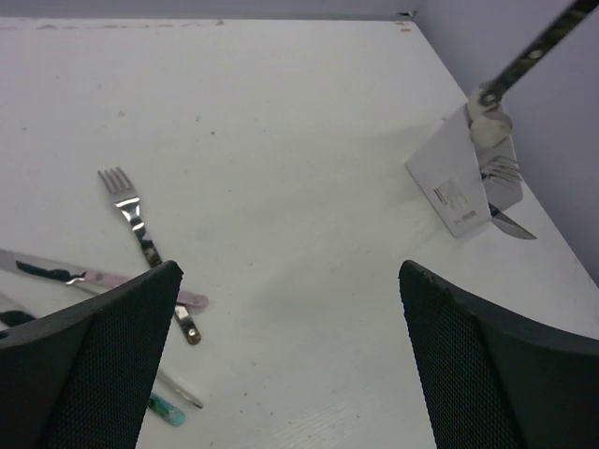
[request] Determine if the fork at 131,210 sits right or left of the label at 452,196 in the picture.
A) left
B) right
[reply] A
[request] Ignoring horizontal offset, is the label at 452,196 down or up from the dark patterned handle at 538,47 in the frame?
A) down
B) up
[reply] A
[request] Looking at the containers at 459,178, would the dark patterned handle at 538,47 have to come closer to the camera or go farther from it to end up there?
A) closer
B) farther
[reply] B
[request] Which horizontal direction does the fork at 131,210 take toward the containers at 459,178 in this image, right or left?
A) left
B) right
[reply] B
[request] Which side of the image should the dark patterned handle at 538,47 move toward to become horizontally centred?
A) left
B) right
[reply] A
